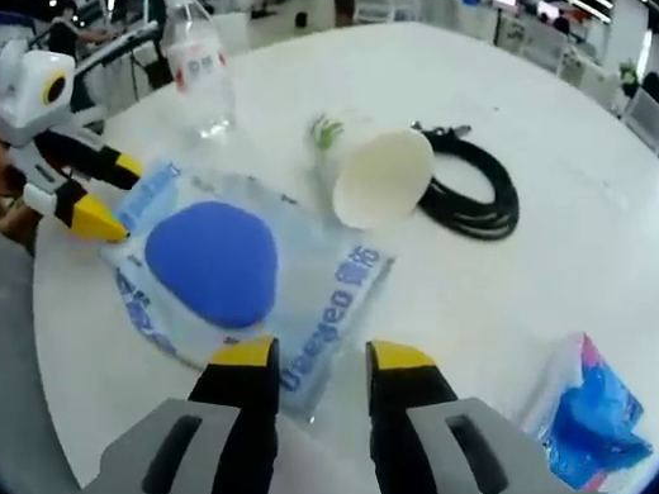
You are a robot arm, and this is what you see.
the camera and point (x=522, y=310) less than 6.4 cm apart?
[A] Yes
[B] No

B

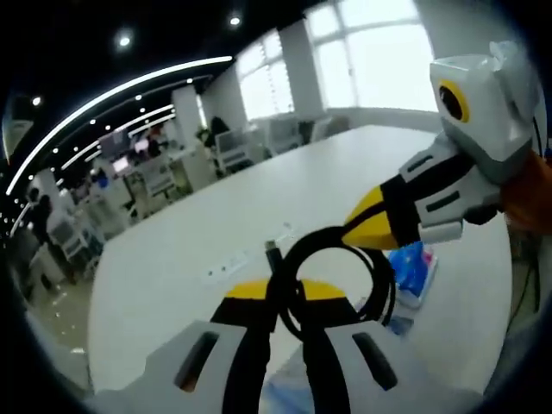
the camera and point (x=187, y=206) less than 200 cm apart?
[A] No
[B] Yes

B

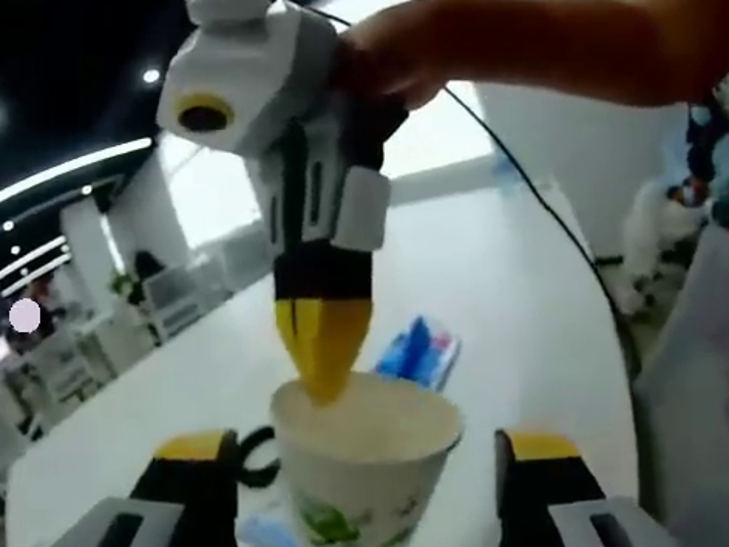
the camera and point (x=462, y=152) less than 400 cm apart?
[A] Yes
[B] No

A

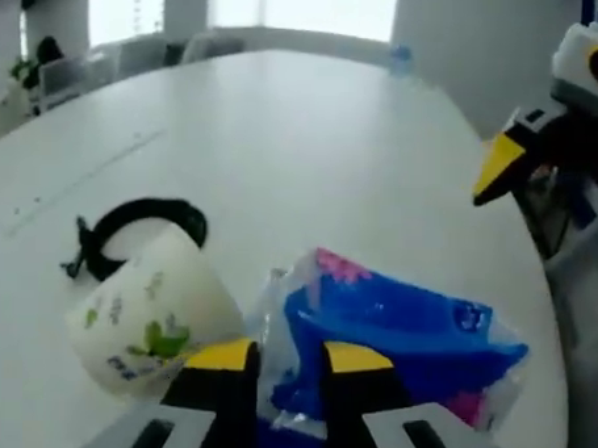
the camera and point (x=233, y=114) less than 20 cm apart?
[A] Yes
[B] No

B

